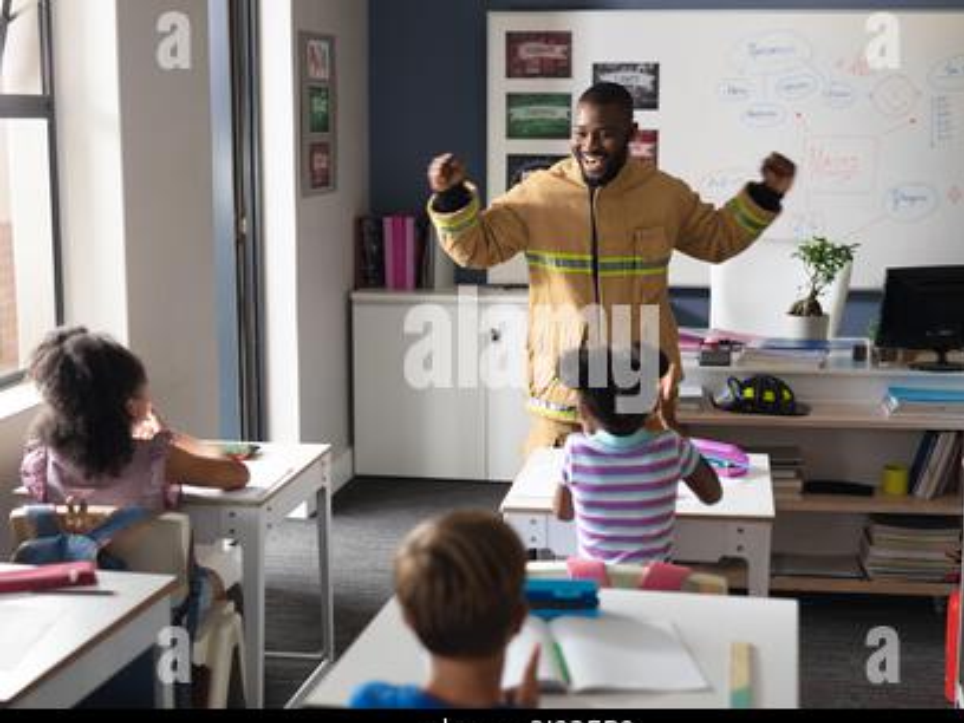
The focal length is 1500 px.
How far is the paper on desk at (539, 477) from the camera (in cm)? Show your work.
Endpoints: (513, 479), (560, 479)
True size ≈ 11.7 cm
Apparent size = 560 - 513 = 47 px
Distance = focal length * true size / apparent size = 1500 * 11.7 / 47 = 373.4 cm
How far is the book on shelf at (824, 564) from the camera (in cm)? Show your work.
Endpoints: (770, 565), (861, 568)
True size ≈ 30.2 cm
Apparent size = sqrt((861 - 770)^2 + (568 - 565)^2) = 91 px
Distance = focal length * true size / apparent size = 1500 * 30.2 / 91 = 497.8 cm
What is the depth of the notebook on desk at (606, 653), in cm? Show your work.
Endpoints: (504, 664), (697, 662)
True size ≈ 30.7 cm
Apparent size = sqrt((697 - 504)^2 + (664 - 662)^2) = 193 px
Distance = focal length * true size / apparent size = 1500 * 30.7 / 193 = 238.6 cm
